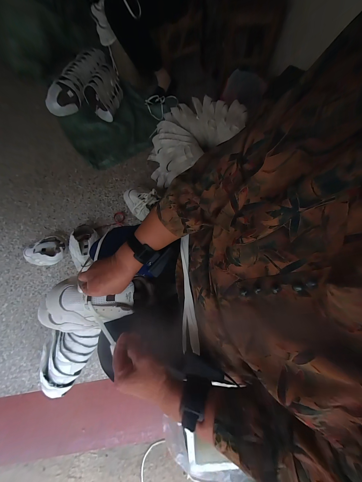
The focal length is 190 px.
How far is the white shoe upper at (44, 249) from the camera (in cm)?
88.7
